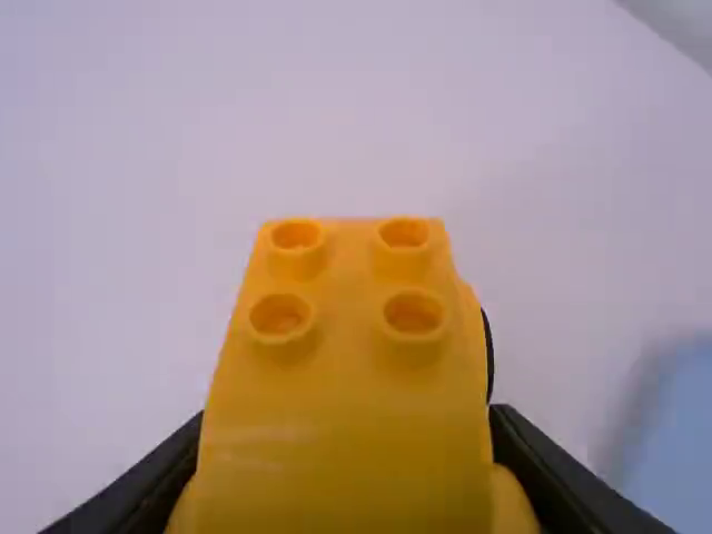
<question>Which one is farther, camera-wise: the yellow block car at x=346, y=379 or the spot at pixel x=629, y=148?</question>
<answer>The spot at pixel x=629, y=148</answer>
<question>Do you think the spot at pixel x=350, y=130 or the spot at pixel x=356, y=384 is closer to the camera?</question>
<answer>The spot at pixel x=356, y=384</answer>
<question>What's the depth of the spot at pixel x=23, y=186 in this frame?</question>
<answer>Approx. 18.7 centimetres</answer>
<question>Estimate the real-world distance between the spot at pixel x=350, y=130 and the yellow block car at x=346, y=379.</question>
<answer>Approx. 18.6 centimetres</answer>
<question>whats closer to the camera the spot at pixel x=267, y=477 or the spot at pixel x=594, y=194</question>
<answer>The spot at pixel x=267, y=477</answer>
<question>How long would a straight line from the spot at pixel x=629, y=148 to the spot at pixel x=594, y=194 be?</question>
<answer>Approx. 4.4 centimetres</answer>
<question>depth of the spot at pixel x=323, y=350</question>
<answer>Approx. 6.5 centimetres</answer>
